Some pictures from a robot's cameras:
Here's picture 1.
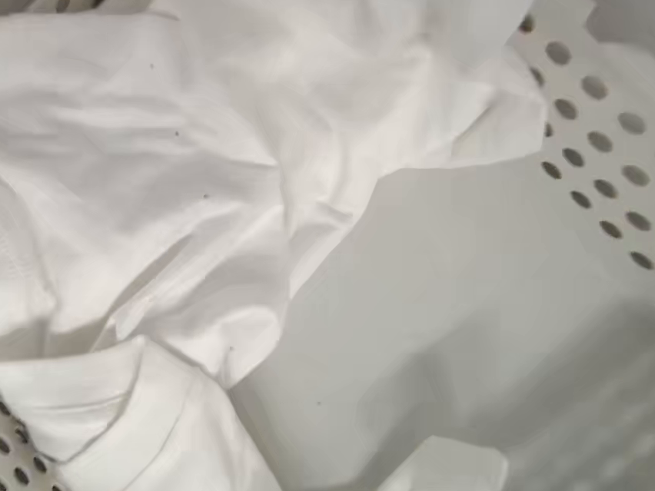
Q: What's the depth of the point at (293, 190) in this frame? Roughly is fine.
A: 10in.
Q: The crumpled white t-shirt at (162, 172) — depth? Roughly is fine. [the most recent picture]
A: 8in.
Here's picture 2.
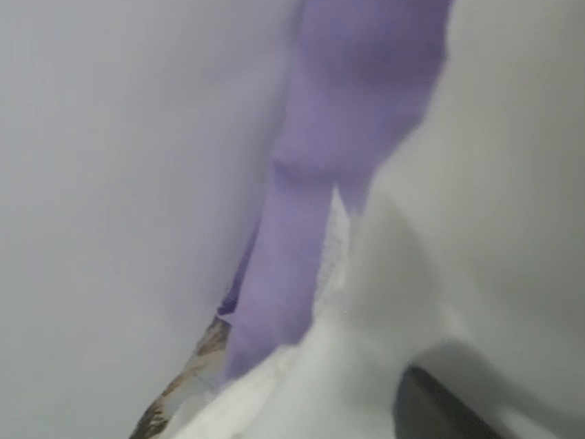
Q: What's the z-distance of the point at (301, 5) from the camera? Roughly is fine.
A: 6in.
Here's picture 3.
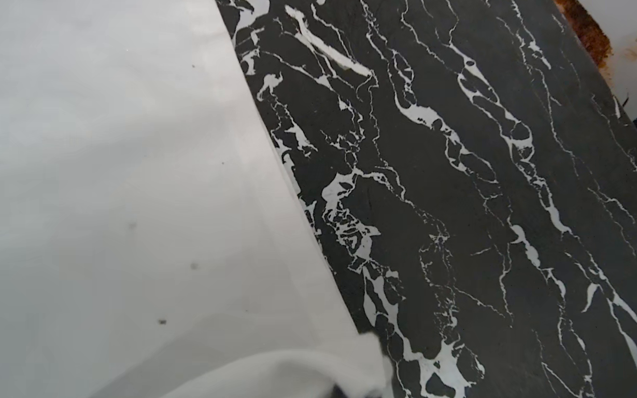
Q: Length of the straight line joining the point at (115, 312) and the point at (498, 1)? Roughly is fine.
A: 13in.
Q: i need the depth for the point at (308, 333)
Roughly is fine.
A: 7in.
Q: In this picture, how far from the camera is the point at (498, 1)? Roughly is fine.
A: 11in.
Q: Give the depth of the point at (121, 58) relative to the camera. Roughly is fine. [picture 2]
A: 5in.
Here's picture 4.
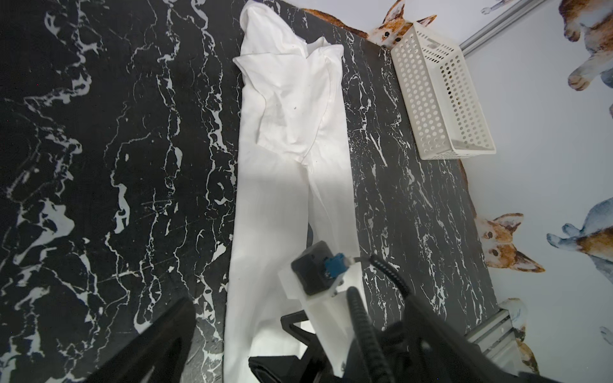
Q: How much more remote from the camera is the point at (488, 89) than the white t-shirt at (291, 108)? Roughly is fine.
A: 10in.
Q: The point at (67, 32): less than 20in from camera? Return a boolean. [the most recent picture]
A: True
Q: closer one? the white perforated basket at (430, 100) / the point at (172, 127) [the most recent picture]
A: The point at (172, 127).
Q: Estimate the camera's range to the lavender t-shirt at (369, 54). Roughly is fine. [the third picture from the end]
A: 5in.
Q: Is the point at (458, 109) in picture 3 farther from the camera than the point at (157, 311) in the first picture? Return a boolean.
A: True
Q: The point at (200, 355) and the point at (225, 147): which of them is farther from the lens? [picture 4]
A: The point at (225, 147).
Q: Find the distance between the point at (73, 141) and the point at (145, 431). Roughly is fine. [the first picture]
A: 5in.
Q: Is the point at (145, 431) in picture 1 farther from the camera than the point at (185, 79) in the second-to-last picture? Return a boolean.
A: False
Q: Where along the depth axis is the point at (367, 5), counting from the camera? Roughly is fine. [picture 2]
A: 5in.
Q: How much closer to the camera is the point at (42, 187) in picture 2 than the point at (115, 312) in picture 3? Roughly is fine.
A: 2in.
